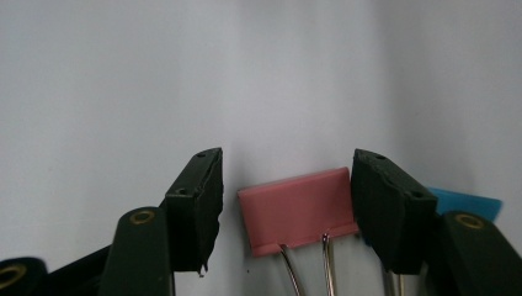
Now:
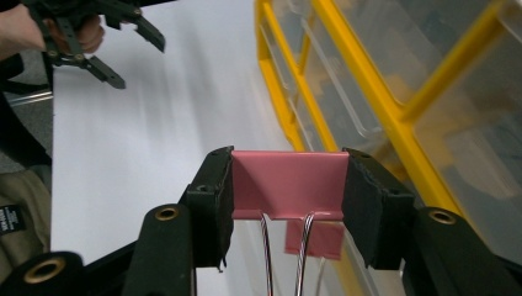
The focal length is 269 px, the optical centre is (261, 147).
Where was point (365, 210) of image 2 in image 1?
on the gripper
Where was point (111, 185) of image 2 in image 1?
[126, 120]
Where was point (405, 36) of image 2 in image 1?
out of view
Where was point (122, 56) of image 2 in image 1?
out of view
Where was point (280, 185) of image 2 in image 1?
moved
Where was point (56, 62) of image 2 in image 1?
moved
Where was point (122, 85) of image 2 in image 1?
out of view
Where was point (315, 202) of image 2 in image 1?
moved
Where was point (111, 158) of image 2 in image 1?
[140, 46]
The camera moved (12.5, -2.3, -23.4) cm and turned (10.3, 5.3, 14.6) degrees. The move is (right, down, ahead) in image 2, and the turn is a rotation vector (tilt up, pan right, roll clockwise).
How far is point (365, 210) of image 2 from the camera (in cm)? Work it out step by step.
Same point in image 1: it moves with the camera, so can't triangulate
Depth ≈ 7.8 cm
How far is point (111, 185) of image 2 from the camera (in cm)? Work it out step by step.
Same point in image 1: (126, 120)
Lens distortion: small
Without the rotation = (126, 120) rotated by (-10.3, -5.3, -14.6) degrees = (96, 208)
Disparity in y = 208 - 185 = 23 px
Pixels from centre = 208 - 147 = 61 px
Depth = (focal length × move down - pixels from centre × move ahead) / disparity = (269 × (-2.3) - 61 × (-23.4)) / 23 = (-618.7 - (-1427.4)) / 23 = 808.7 / 23 = 35.2 cm
